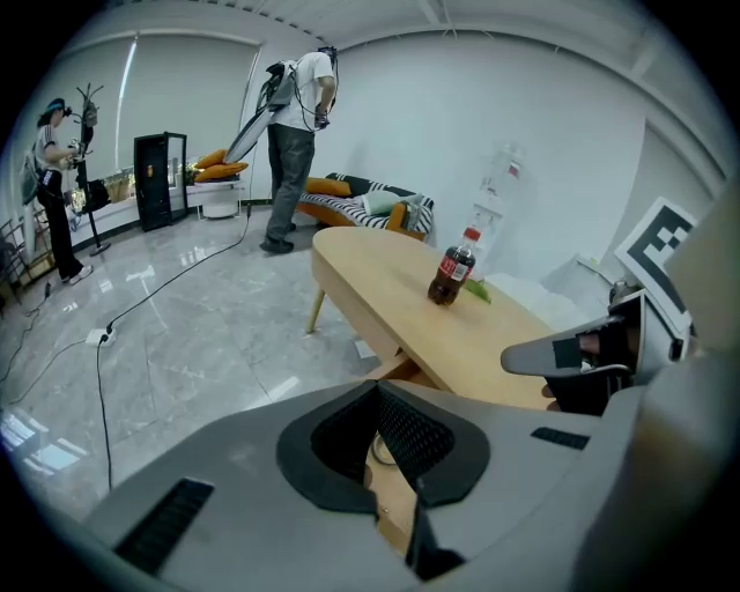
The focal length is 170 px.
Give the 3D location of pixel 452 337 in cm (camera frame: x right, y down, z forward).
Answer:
(13.6, 7.1, 28.2)

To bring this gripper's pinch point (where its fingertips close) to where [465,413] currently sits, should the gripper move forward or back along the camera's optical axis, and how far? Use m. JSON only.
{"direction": "back", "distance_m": 0.047}

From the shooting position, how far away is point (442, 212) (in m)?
1.562

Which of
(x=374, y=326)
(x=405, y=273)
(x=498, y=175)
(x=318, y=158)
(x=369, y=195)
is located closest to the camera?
(x=374, y=326)

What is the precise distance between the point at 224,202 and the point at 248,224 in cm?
48.8

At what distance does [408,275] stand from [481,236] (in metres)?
1.150

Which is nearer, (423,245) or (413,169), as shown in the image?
(423,245)

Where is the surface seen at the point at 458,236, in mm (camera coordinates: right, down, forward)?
(688, -487, 1301)

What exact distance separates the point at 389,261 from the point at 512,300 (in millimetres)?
440

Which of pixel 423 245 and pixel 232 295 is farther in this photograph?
pixel 232 295

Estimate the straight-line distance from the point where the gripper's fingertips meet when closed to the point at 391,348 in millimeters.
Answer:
214

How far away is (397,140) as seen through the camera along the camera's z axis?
1.496m

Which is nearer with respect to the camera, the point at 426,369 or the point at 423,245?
the point at 426,369

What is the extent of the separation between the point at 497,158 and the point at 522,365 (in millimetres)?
1565

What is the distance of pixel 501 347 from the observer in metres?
0.288

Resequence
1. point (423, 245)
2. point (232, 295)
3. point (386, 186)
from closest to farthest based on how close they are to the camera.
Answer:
point (423, 245) < point (232, 295) < point (386, 186)

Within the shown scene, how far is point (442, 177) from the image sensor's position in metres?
1.424

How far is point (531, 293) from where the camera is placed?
0.993m

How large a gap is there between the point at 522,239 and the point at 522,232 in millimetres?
61

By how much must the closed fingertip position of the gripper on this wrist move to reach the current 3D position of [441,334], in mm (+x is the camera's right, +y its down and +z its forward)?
(105, 12, 170)

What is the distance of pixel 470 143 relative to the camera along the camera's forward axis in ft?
3.767

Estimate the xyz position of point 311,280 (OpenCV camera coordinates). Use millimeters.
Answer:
(-395, -100, 1069)

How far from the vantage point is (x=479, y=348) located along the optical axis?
0.894ft

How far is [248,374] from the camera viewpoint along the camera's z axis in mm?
517

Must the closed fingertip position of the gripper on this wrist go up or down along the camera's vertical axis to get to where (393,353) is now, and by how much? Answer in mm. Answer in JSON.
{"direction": "down", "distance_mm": 54}

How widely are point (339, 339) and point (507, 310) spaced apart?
2.129 feet

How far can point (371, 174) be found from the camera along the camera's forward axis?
1.829 metres
